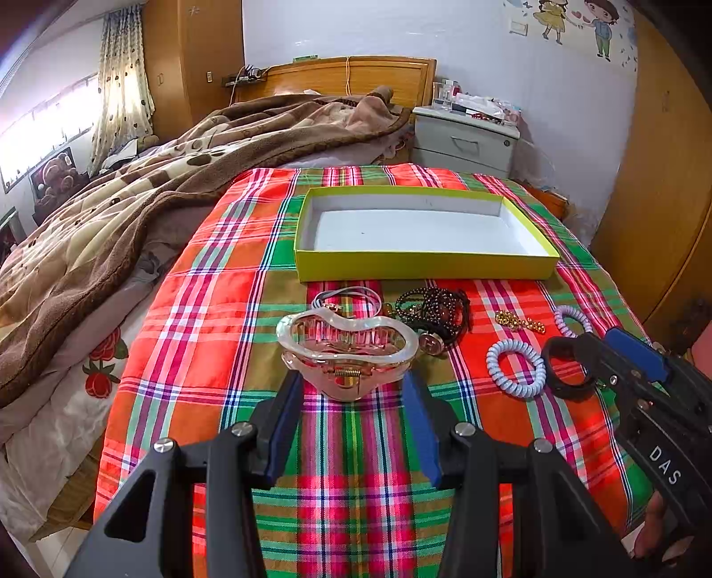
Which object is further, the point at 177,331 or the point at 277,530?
the point at 177,331

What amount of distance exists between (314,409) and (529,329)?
19.7cm

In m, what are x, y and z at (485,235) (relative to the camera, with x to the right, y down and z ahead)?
(0.168, -0.089, 0.309)

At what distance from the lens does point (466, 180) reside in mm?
433

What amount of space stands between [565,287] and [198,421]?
381 mm

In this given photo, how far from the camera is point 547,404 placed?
159mm

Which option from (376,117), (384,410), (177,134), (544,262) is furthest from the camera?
(177,134)

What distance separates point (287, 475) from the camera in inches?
5.38

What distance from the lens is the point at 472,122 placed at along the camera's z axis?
73.6 centimetres

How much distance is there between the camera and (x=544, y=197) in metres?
0.936

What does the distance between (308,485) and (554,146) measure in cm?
155.6

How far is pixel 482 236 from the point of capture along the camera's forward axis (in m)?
0.307

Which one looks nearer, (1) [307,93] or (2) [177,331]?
(2) [177,331]

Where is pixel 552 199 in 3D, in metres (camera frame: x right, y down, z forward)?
(0.907, -0.479, 0.922)

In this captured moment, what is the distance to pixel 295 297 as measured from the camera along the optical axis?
0.238 metres

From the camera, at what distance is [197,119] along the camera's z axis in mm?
1361

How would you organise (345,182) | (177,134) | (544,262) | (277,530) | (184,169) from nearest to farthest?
(277,530) < (544,262) < (345,182) < (184,169) < (177,134)

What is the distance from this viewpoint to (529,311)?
227 millimetres

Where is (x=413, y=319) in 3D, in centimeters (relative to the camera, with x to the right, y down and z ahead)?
(4.7, 1.1, 20.7)

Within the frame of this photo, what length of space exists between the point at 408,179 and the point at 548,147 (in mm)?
1170

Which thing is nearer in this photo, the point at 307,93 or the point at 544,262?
the point at 544,262

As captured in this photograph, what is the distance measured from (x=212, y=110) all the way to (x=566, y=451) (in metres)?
2.289

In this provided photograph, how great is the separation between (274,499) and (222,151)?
0.922 meters
